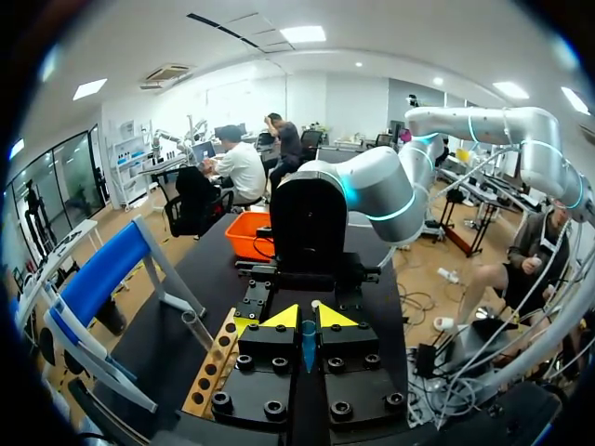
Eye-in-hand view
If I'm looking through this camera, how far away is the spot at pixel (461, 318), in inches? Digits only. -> 43.2
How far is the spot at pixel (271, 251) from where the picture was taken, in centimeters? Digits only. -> 56.2
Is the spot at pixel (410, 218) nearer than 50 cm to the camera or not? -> Yes
